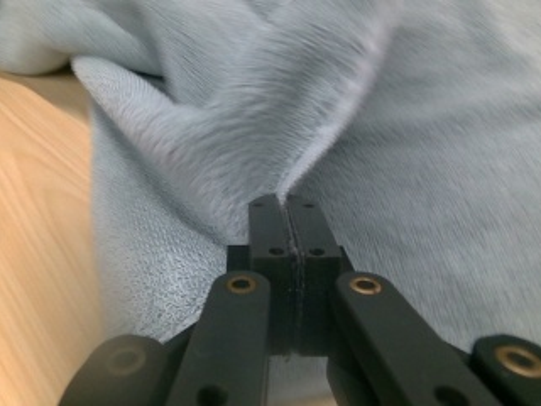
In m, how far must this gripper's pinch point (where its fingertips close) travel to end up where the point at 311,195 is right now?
0.06

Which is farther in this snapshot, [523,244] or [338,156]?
[338,156]

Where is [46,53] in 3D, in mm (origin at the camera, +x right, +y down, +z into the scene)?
(-143, -96, 225)

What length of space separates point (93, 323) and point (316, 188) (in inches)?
4.31

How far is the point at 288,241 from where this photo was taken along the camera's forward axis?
89mm

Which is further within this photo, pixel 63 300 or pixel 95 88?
pixel 95 88

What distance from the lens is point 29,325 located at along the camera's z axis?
0.14 meters

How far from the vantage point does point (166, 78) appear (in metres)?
0.20

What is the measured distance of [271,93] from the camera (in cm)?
16.0

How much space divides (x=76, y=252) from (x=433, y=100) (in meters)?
0.19

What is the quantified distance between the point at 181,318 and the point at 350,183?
0.316 ft

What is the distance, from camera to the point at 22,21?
0.22 metres

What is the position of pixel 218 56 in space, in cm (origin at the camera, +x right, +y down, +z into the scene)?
(-2.7, -7.7, 19.1)

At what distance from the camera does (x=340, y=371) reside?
0.07 metres

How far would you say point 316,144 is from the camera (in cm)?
15.6

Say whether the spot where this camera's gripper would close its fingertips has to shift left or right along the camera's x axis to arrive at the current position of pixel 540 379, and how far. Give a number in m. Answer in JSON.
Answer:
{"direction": "right", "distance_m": 0.036}

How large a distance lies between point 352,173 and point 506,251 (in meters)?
0.07

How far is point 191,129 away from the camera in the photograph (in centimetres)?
15.8

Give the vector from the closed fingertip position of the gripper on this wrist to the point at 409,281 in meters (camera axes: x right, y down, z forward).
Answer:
(0.047, 0.021, 0.020)

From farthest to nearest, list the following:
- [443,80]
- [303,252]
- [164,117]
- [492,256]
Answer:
1. [443,80]
2. [164,117]
3. [492,256]
4. [303,252]

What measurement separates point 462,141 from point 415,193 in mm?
40

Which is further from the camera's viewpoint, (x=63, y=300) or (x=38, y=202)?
(x=38, y=202)

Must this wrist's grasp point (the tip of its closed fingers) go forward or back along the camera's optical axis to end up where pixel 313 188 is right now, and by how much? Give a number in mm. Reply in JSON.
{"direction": "forward", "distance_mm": 55}

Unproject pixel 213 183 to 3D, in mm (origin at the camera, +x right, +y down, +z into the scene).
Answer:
(-23, -8, 150)

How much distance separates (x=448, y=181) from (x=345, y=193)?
1.81 inches

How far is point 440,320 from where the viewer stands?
0.12 metres

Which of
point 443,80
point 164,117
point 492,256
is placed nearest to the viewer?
point 492,256
